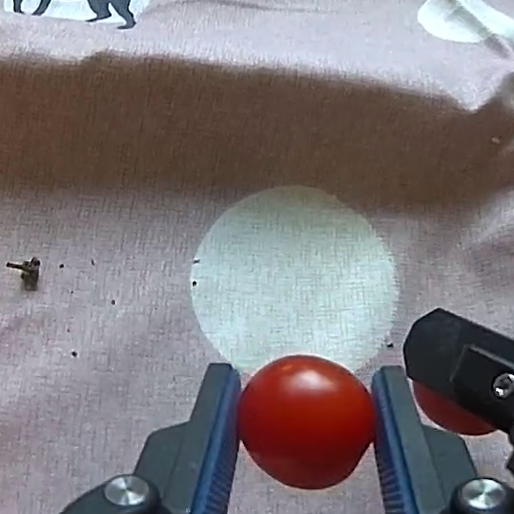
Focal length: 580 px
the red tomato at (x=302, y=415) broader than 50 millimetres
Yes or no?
no
